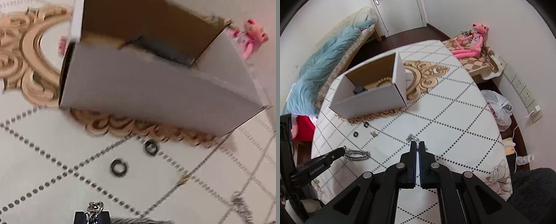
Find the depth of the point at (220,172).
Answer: The point at (220,172) sits about 21.0 cm away.
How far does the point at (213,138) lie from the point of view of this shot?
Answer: 23.1 cm, roughly.
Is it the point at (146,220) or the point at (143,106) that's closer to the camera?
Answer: The nearer one is the point at (146,220).
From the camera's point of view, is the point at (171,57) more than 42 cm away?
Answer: no
